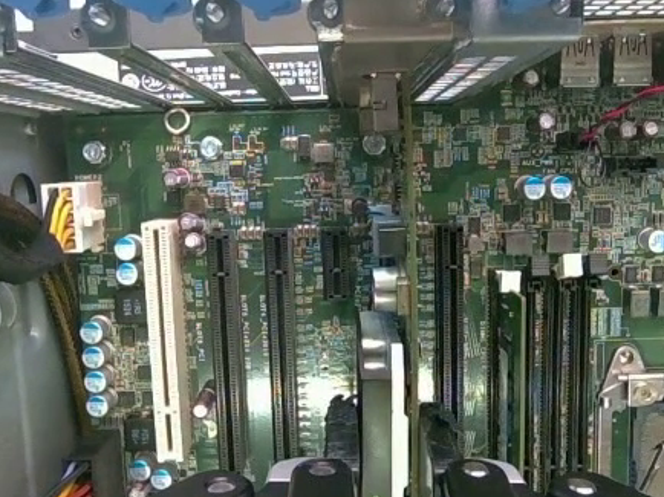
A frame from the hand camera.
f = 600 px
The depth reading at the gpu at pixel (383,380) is 151 mm.
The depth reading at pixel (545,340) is 221 mm.
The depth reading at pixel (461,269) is 215 mm.
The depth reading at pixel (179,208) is 219 mm.
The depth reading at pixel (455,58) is 120 mm.
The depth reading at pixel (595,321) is 221 mm.
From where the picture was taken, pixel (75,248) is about 198 mm away.
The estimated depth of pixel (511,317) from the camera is 203 mm.
